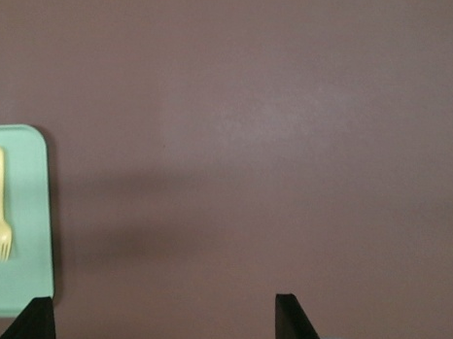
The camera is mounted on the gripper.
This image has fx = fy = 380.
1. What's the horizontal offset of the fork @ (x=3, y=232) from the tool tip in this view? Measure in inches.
9.7 in to the left
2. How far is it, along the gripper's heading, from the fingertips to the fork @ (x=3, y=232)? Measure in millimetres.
355 mm
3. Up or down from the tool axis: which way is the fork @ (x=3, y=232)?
down
